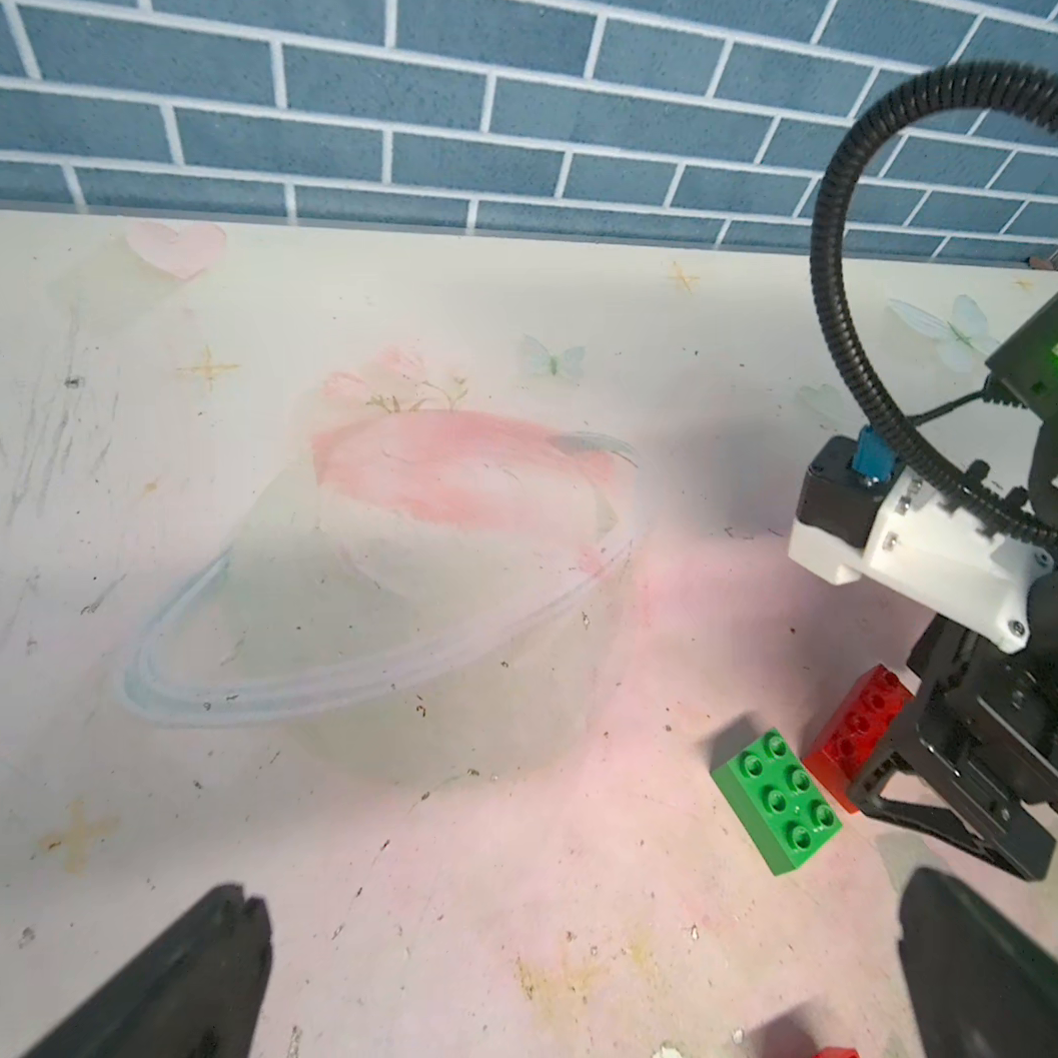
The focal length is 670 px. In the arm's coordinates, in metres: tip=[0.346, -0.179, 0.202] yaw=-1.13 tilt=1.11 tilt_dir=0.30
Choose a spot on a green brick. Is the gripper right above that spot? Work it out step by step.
Green brick: pixel (778, 802)
Where the gripper would land: (439, 973)
Error right in the image: about 0.135 m
Error up in the image: about 0.058 m
Image right, in the arm's axes = (cos(yaw), sin(yaw)) = (cos(-1.13), sin(-1.13)) = (0.427, -0.904)
Image up, in the arm's axes = (-sin(yaw), cos(yaw)) = (0.904, 0.427)
Move = error right * image right + error up * image up = 0.135 * (0.427, -0.904) + 0.058 * (0.904, 0.427) = (0.110, -0.097) m
Goal = tip + move = (0.346, -0.179) + (0.110, -0.097) = (0.456, -0.276) m
Length of the move = sqrt(0.110^2 + (-0.097)^2) = 0.147 m
Lined up (within 0.02 m)? 0.147 >= 0.02, so no
